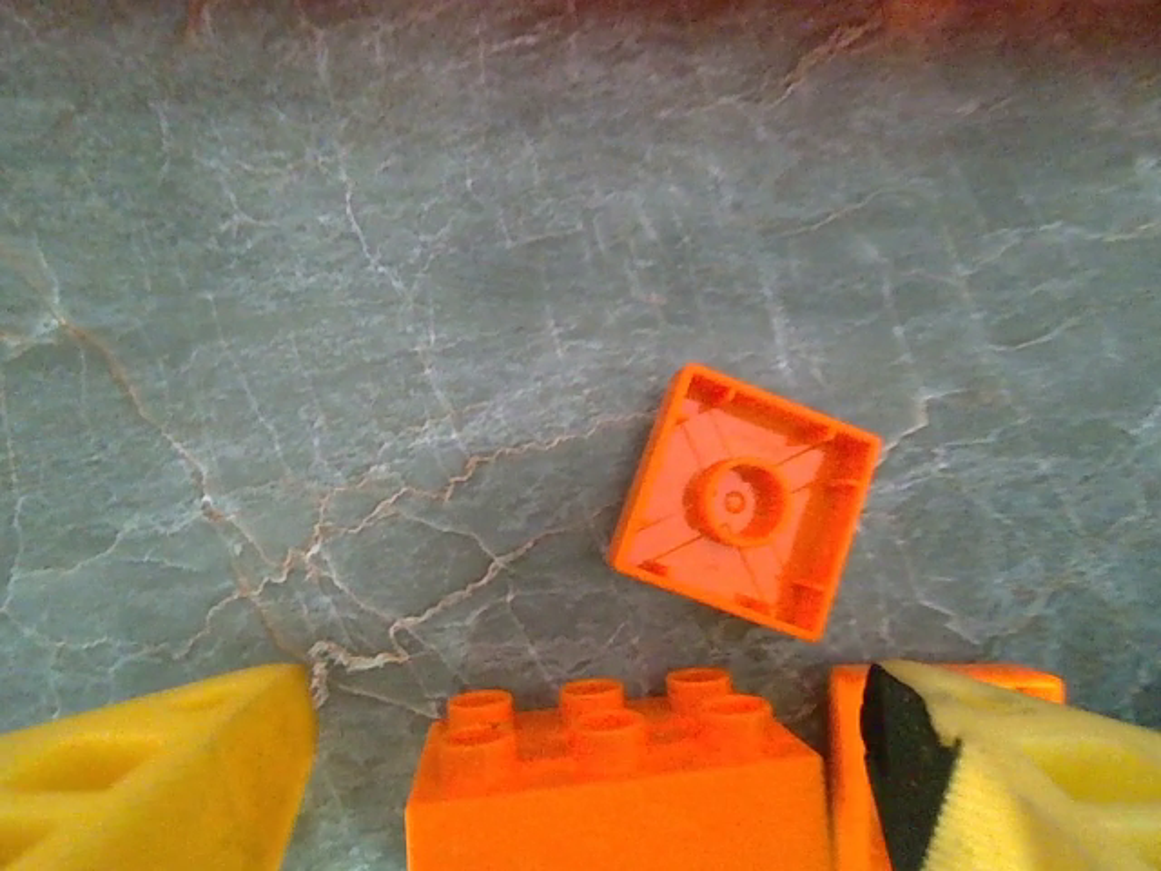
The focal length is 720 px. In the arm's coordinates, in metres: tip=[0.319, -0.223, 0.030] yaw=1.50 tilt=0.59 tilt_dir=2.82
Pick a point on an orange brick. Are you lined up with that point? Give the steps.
Orange brick: pixel (686, 779)
Going straight down, the gripper lands at: (580, 701)
Offset right in the picture ≈ 0.009 m
Offset up in the picture ≈ -0.006 m
Picture right, in the arm's axes = (cos(yaw), sin(yaw)) = (cos(1.50), sin(1.50)) = (0.071, 0.997)
Picture up, in the arm's axes = (-sin(yaw), cos(yaw)) = (-0.997, 0.071)
Move = offset right · picture right + offset up · picture up = 0.009 · (0.071, 0.997) + (-0.006) · (-0.997, 0.071) = (0.007, 0.009) m
Goal = tip + move = (0.319, -0.223) + (0.007, 0.009) = (0.326, -0.214) m
Length of the move = √(0.007² + 0.009²) = 0.011 m
Lined up (within 0.02 m)? 0.011 < 0.02, so yes
